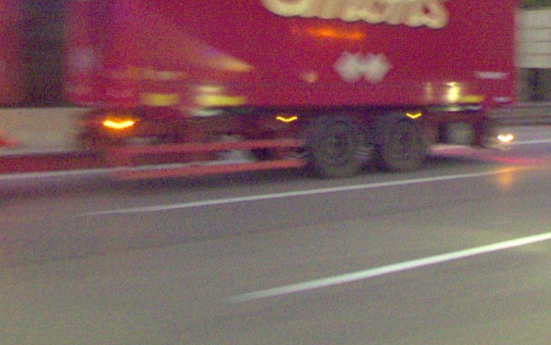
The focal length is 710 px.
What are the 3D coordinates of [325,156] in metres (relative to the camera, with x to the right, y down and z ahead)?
(0.83, -0.25, 11.65)

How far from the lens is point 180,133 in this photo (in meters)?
10.1

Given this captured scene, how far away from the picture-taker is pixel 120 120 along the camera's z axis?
11263 mm

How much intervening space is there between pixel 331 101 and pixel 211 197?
2.63 metres

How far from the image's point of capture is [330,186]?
10.1 metres

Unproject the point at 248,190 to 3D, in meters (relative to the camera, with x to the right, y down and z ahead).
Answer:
(-0.34, 0.23, 9.88)

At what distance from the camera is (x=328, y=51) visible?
35.3ft

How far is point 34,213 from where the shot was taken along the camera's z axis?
27.7 feet

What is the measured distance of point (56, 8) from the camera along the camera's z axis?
29.0 ft

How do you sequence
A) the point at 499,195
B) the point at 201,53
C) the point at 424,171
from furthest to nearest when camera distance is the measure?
the point at 424,171 > the point at 201,53 > the point at 499,195

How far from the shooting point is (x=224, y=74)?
9979 millimetres

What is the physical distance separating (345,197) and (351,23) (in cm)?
311

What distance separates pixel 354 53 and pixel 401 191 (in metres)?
2.53

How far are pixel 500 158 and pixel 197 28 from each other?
6995 millimetres

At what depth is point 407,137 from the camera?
11826 millimetres

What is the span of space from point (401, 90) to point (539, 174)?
264 cm

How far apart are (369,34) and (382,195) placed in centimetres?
306

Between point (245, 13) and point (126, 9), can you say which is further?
point (126, 9)

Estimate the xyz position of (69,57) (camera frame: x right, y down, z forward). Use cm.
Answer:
(-243, -134, 899)

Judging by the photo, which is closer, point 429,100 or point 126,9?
point 126,9

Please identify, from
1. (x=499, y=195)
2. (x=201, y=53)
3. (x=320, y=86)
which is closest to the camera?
(x=499, y=195)

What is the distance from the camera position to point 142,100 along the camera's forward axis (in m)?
10.6
